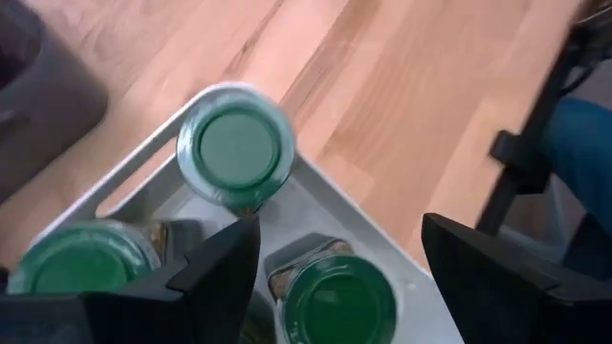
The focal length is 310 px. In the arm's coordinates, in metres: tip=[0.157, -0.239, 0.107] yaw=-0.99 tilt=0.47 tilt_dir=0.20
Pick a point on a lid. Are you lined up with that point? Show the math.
Lid: at (338, 305)
Spot straight below the gripper: (292, 215)
Offset right in the picture ≈ 0.006 m
Offset up in the picture ≈ -0.033 m
Picture right, in the arm's axes = (cos(yaw), sin(yaw)) = (cos(-0.99), sin(-0.99)) = (0.549, -0.836)
Picture up, in the arm's axes = (-sin(yaw), cos(yaw)) = (0.836, 0.549)
Move = offset right · picture right + offset up · picture up = 0.006 · (0.549, -0.836) + (-0.033) · (0.836, 0.549) = (-0.024, -0.023) m
New position = tip + move = (0.157, -0.239) + (-0.024, -0.023) = (0.133, -0.262) m
Distance to move = √((-0.024)² + (-0.023)²) = 0.033 m
Lined up (within 0.02 m)? 0.033 ≥ 0.02, so no
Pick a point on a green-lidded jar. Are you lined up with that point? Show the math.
Green-lidded jar: at (94, 256)
Spot straight below the gripper: (292, 215)
Offset right in the picture ≈ -0.083 m
Offset up in the picture ≈ -0.009 m
Picture right, in the arm's axes = (cos(yaw), sin(yaw)) = (cos(-0.99), sin(-0.99)) = (0.549, -0.836)
Picture up, in the arm's axes = (-sin(yaw), cos(yaw)) = (0.836, 0.549)
Move = offset right · picture right + offset up · picture up = -0.083 · (0.549, -0.836) + (-0.009) · (0.836, 0.549) = (-0.053, 0.064) m
New position = tip + move = (0.157, -0.239) + (-0.053, 0.064) = (0.104, -0.175) m
Distance to move = √((-0.053)² + 0.064²) = 0.083 m
Lined up (within 0.02 m)? 0.083 ≥ 0.02, so no
